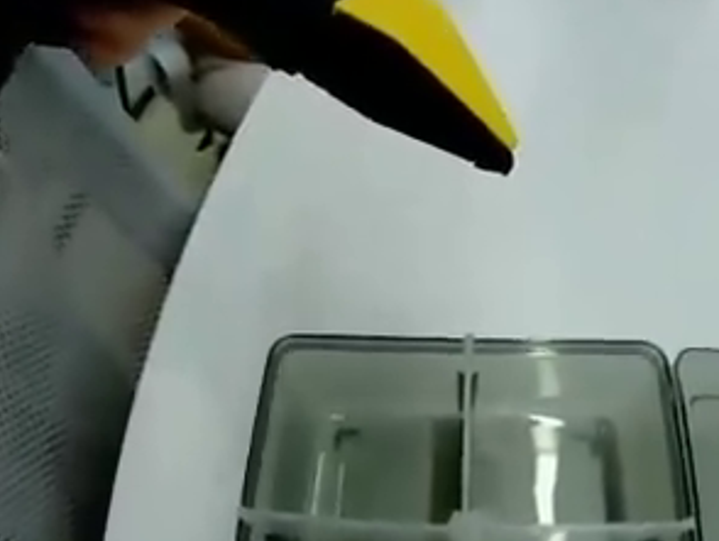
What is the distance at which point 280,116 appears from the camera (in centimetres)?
31.5

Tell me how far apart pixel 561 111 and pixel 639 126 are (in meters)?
0.048

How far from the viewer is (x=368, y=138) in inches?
11.19

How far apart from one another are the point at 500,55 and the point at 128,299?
0.279 m

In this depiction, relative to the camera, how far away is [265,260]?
0.778ft

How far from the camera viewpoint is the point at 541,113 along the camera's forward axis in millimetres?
280

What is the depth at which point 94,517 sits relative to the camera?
0.196m

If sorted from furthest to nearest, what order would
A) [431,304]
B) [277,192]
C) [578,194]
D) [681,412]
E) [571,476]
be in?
1. [277,192]
2. [578,194]
3. [431,304]
4. [571,476]
5. [681,412]

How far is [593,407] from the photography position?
16.5 centimetres

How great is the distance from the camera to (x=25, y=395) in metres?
0.187

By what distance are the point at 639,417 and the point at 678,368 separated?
0.069 feet

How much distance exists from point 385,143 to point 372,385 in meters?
0.161

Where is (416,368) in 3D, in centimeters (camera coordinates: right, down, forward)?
(1.6, 2.8, 14.8)

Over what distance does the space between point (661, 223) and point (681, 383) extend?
11.6 centimetres

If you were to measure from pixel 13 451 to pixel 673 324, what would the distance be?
11.06 inches

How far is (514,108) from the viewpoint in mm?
285

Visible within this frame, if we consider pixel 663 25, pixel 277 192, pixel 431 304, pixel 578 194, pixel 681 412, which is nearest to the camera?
pixel 681 412

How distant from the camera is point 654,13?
373mm

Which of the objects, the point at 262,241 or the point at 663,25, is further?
the point at 663,25

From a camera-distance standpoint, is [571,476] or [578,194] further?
[578,194]

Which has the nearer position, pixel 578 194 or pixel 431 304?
pixel 431 304

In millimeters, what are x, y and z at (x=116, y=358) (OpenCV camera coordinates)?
(-119, 38, 230)

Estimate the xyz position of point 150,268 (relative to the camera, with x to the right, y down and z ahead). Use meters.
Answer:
(-0.108, -0.004, 0.254)
